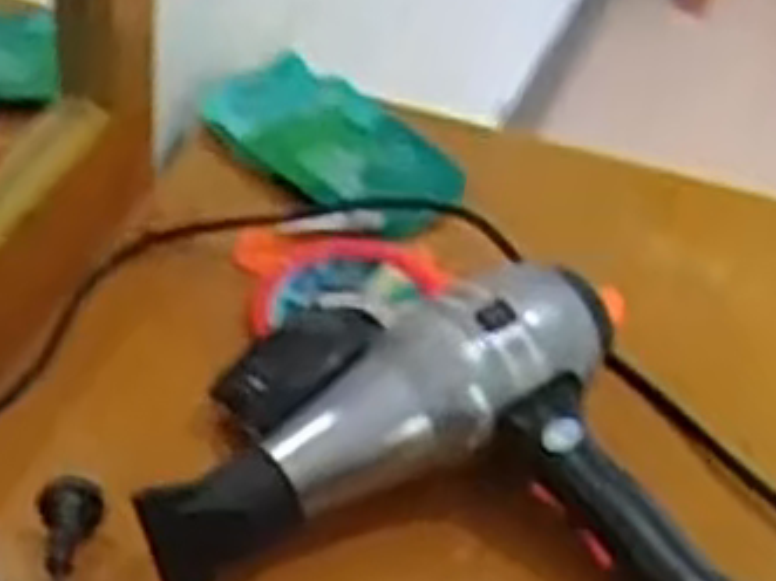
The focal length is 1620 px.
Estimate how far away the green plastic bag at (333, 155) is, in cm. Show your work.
Edge pixels: (210, 86), (434, 220)
Actual span ≈ 15.9 cm
Span in the image = √((434 − 210)² + (220 − 86)²) = 261 px
Distance = focal length × actual span ÷ span in the image = 1620 × 15.9 ÷ 261 = 98.7 cm
